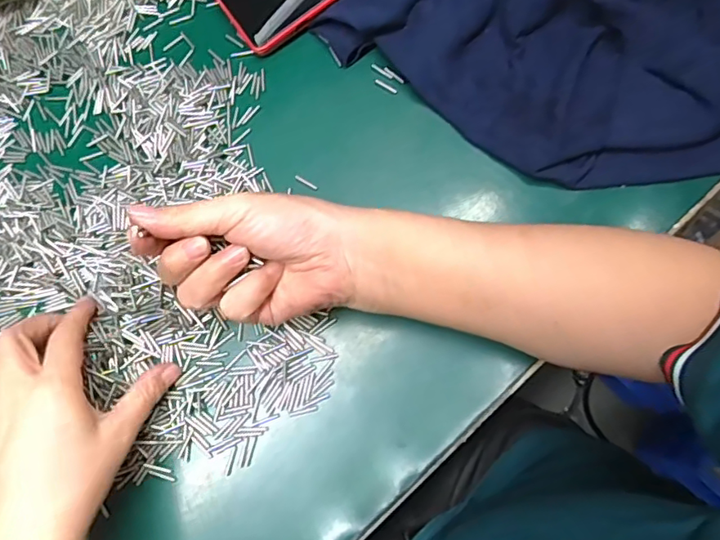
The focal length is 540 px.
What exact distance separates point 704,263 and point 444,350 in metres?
0.14

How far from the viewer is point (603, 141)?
1.144 ft

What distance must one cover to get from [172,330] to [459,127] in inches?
9.05

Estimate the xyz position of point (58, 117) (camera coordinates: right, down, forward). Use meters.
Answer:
(-0.223, -0.113, 0.382)

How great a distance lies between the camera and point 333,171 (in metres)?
0.37

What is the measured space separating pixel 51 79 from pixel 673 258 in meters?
0.42

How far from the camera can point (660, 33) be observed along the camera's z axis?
35.0 centimetres

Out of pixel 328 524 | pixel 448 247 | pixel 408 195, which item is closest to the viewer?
pixel 448 247

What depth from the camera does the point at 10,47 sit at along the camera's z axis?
392 mm

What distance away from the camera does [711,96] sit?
341 mm

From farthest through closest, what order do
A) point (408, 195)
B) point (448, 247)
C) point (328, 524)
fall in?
point (408, 195)
point (328, 524)
point (448, 247)

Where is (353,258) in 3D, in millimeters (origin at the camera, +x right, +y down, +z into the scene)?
(-4, -6, 287)

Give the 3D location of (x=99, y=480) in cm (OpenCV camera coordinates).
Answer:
(-13.6, 10.9, 28.0)

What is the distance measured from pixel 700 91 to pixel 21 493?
439 mm

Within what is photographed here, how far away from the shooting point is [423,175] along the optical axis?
0.36 meters

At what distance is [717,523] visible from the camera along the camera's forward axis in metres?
0.23

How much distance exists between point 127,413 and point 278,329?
0.325 feet

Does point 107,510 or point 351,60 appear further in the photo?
point 351,60

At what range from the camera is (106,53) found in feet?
1.27

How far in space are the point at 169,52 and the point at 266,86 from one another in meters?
0.08

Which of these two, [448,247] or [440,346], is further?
[440,346]

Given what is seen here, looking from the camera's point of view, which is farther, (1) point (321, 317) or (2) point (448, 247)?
(1) point (321, 317)

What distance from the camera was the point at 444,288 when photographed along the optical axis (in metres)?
0.29
